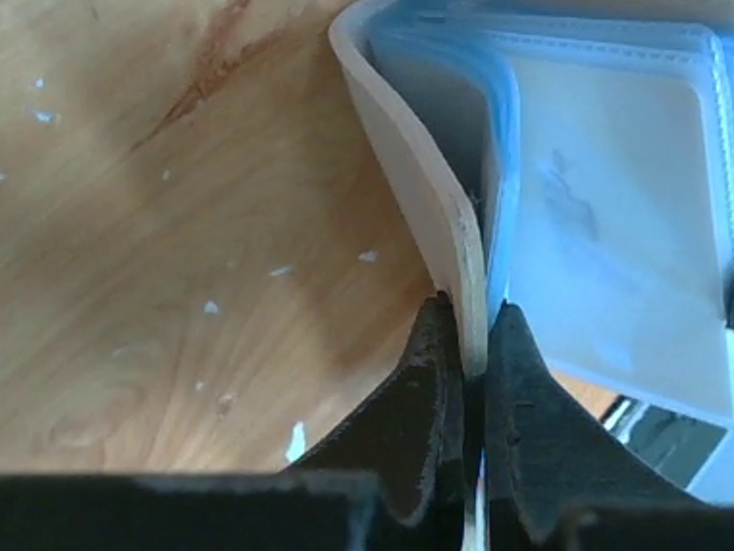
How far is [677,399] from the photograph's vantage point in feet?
0.49

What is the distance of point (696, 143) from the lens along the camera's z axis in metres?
0.12

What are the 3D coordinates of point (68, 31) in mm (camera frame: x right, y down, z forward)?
(-38, -32, 112)

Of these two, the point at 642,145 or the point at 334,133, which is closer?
the point at 642,145

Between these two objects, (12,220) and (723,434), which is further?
(723,434)

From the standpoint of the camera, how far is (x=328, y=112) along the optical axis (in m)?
0.14

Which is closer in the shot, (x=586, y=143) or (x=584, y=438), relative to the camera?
(x=584, y=438)

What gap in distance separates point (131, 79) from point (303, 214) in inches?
1.67

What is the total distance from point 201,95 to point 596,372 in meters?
0.09

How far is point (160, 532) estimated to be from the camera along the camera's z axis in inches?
1.38

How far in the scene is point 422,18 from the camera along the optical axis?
0.13 metres

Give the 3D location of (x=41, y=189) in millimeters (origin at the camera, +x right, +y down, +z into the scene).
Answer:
(-44, -12, 120)

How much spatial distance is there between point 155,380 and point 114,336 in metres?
0.01

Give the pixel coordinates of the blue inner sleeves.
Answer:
(617, 185)

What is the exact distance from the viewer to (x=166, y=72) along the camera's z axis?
123mm

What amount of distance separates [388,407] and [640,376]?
0.07 meters

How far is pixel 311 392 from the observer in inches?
6.99

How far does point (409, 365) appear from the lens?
0.11 metres
